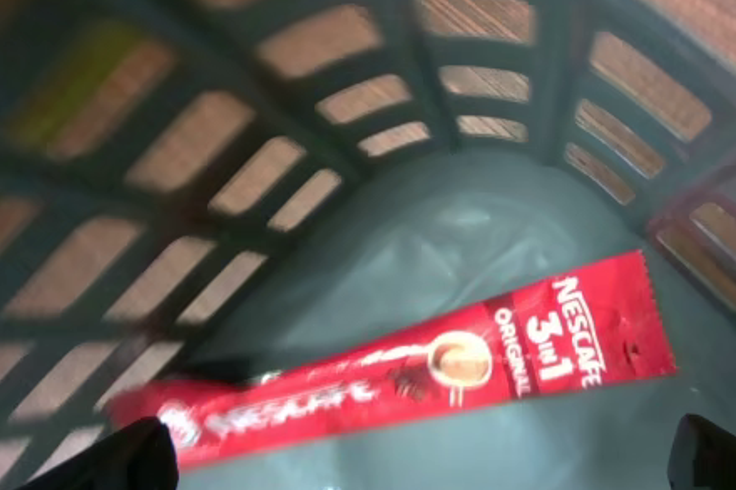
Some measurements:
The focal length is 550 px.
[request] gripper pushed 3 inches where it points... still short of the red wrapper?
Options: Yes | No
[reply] No
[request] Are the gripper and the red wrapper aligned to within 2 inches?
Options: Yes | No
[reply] No
